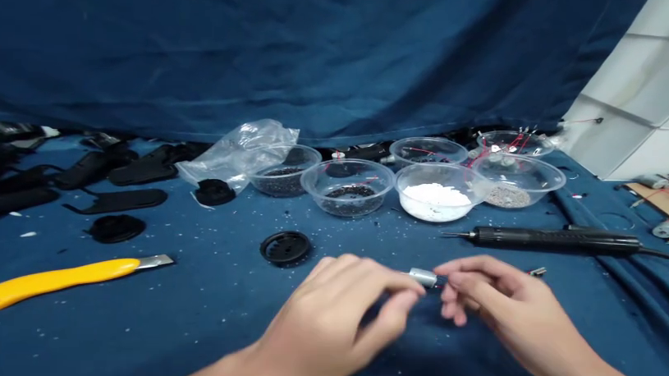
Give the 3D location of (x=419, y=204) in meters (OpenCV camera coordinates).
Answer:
(0.133, 0.034, 0.393)

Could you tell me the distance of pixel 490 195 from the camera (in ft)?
1.352

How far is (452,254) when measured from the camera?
31.0 cm

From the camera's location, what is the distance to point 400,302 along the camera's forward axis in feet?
0.458

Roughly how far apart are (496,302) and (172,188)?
1.775ft

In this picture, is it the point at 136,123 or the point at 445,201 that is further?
the point at 136,123

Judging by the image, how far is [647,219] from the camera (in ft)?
1.100

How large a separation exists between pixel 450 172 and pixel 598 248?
0.265m

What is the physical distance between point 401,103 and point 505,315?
0.463 m

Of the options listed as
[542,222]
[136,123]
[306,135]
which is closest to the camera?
[542,222]

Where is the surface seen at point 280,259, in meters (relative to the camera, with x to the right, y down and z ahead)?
(-0.067, 0.117, 0.317)

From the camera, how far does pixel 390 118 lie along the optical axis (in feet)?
1.680

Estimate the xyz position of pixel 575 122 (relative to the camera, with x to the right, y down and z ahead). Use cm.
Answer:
(52.2, -19.2, 53.8)

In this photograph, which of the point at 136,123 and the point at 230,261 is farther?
the point at 136,123

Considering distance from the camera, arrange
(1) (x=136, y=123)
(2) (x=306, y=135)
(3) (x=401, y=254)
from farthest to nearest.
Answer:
1. (1) (x=136, y=123)
2. (2) (x=306, y=135)
3. (3) (x=401, y=254)

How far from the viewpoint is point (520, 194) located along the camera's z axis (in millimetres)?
411

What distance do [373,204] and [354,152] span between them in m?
0.189

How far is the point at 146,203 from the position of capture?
47.2cm

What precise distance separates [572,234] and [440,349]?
25.7 centimetres

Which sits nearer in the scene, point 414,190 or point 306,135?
point 414,190

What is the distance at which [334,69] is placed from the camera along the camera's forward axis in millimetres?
484

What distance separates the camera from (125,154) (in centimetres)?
58.1

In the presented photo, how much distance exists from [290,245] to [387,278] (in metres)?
0.212
